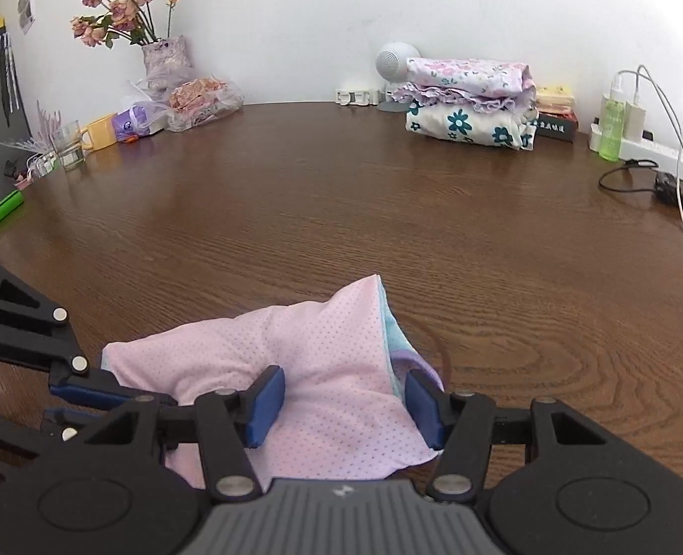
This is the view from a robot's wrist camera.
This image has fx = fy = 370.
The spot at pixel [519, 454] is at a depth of 0.132 meters.
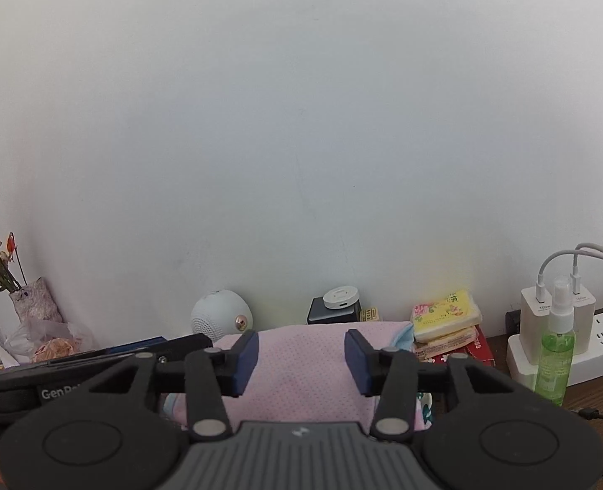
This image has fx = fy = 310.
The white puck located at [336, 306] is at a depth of 0.322 meters.
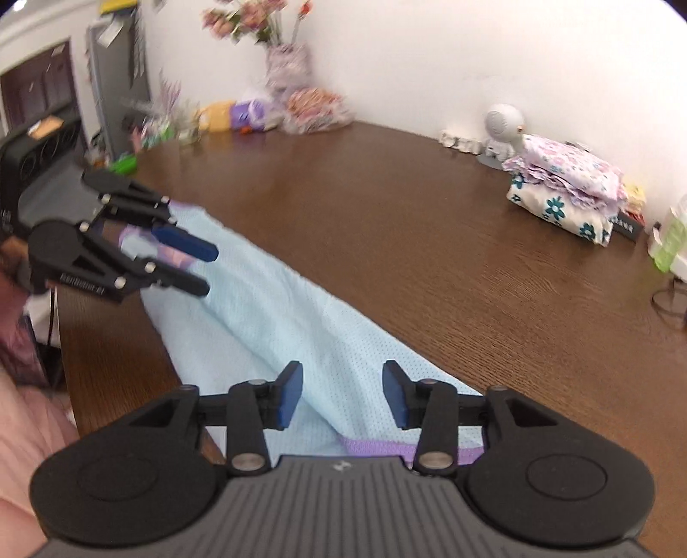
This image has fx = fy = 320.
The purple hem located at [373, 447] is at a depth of 0.174 meters.
